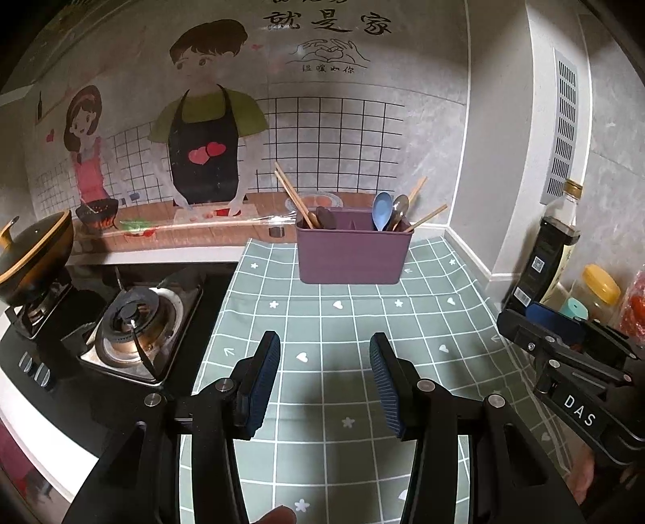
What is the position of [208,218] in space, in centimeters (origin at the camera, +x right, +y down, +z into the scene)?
(-25.9, -12.2, 50.5)

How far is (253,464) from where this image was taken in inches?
7.28

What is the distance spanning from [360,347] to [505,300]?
0.315 metres

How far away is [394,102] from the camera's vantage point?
37.6 cm

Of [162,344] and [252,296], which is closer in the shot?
[162,344]

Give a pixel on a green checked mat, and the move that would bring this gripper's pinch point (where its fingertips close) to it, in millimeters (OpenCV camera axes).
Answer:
(362, 331), offset (56, 49, 213)

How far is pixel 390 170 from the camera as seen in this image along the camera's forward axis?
46.0cm

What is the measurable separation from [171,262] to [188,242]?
0.072 meters

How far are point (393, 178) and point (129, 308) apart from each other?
54.2 cm

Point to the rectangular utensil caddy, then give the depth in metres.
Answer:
[350,253], 0.393 metres

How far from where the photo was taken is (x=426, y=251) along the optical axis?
0.505 m

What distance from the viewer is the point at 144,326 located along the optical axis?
0.919 ft

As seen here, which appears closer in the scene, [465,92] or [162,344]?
[162,344]

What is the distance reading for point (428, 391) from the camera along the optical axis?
2.78 inches

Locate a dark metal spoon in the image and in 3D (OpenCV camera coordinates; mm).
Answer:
(398, 210), at (129, -107, 404)

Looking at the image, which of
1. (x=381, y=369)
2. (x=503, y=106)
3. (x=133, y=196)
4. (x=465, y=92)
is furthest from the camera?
(x=133, y=196)

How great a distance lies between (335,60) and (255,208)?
0.346 metres

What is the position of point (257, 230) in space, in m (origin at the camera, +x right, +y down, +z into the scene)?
(-0.142, -0.090, 0.516)

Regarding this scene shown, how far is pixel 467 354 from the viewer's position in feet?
0.981

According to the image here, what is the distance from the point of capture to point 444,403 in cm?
6.4

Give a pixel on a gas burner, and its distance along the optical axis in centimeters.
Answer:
(135, 323), 28.5 centimeters
